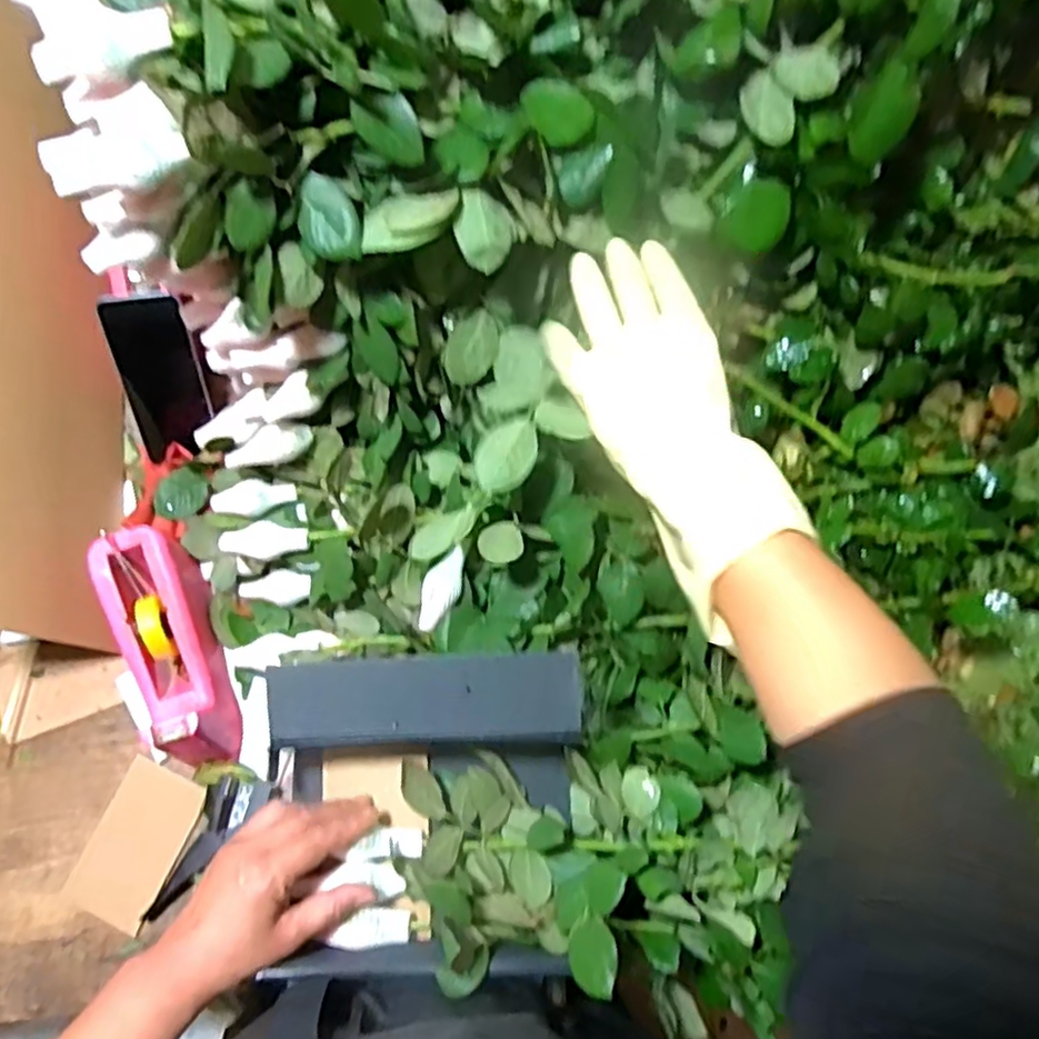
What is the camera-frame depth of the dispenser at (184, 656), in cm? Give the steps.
Opposite edges: (125, 525), (220, 763)
Actual size across the view ≈ 22.9 cm
Size in pixels = √((220 - 125)² + (763 - 525)²) = 256 px
Focal length ≈ 740 px
Distance = focal length × actual size / size in pixels = 740 × 22.9 / 256 = 66.2 cm
